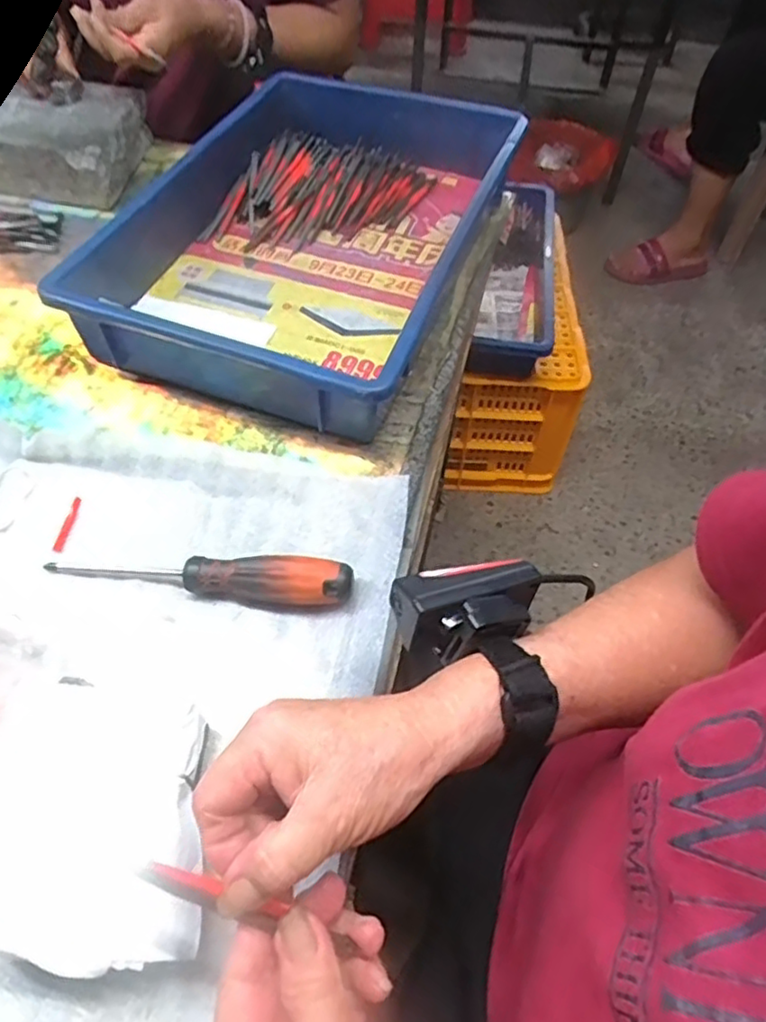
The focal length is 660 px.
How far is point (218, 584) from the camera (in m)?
0.417
